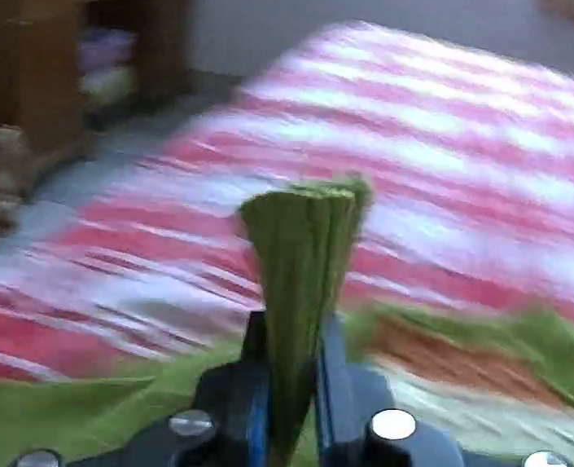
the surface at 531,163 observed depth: 22.6 in
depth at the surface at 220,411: 3.2 in
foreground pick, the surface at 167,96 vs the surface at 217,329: The surface at 217,329
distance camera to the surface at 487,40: 72.2 in
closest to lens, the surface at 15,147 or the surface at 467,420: The surface at 467,420
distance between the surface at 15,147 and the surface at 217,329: 50.9 in
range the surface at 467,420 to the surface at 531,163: 17.0 in
